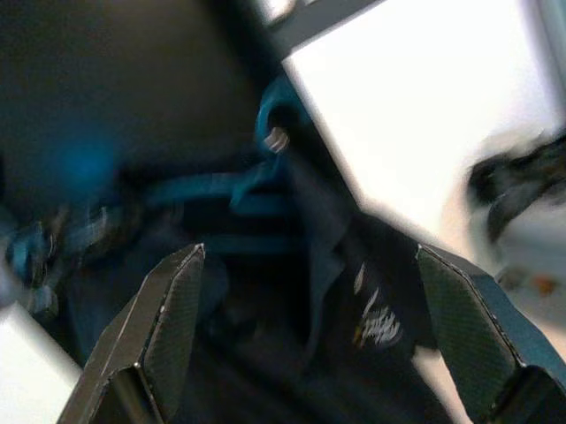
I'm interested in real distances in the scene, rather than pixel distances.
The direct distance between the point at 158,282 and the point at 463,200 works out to 1.12 m.
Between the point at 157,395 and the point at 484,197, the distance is 1.11 m.
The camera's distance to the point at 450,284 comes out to 0.09 m.
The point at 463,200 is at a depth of 1.05 m.
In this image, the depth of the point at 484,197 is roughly 1.01 m.
